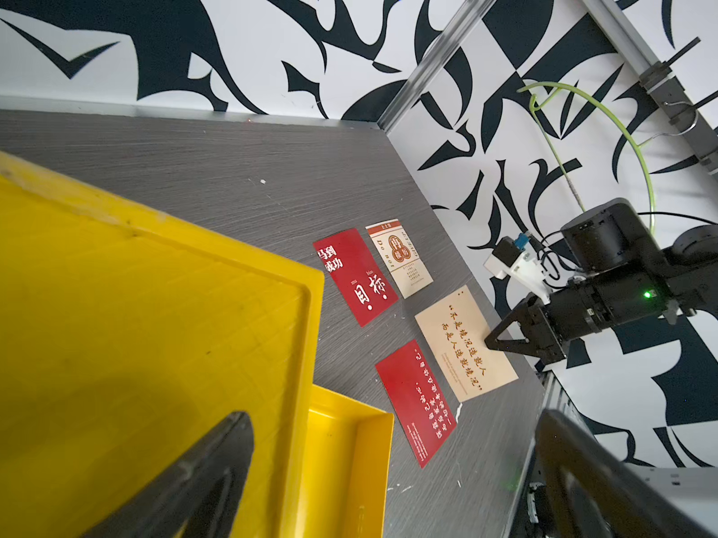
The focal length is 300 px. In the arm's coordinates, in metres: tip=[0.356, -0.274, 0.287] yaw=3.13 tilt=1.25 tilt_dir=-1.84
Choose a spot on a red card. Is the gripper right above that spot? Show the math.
Red card: at (424, 413)
Going straight down, the gripper lands at: (202, 490)
Error right in the picture ≈ 0.270 m
Error up in the picture ≈ 0.099 m
Picture right, in the arm's axes = (cos(yaw), sin(yaw)) = (cos(3.13), sin(3.13)) = (-1.000, 0.012)
Picture up, in the arm's axes = (-sin(yaw), cos(yaw)) = (-0.012, -1.000)
Move = error right * picture right + error up * picture up = 0.270 * (-1.000, 0.012) + 0.099 * (-0.012, -1.000) = (-0.271, -0.096) m
Goal = tip + move = (0.356, -0.274) + (-0.271, -0.096) = (0.085, -0.370) m
Distance to move = sqrt((-0.271)^2 + (-0.096)^2) = 0.288 m
Lined up (within 0.02 m)? 0.288 >= 0.02, so no
